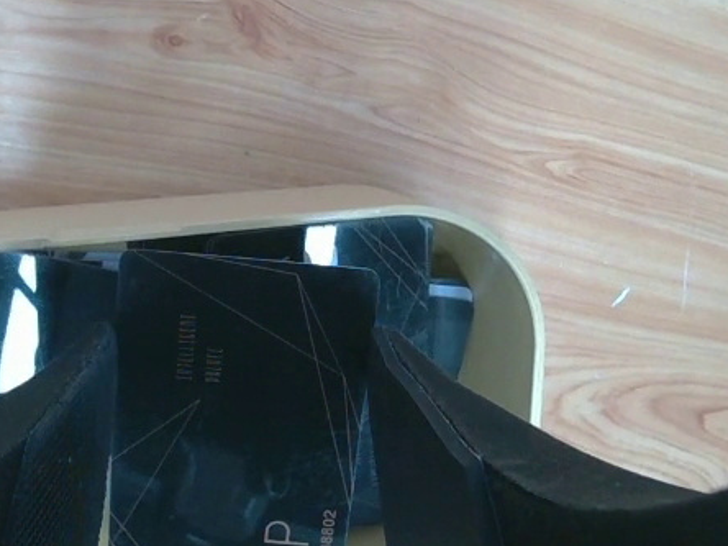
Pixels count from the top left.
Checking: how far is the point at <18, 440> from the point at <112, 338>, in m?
That's roughly 0.05 m.
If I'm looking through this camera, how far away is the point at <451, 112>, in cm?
About 20 cm.
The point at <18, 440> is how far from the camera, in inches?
Looks like 3 in.
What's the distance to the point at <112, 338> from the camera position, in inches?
5 in, roughly.
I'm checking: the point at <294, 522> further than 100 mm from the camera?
yes
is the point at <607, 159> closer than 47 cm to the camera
yes
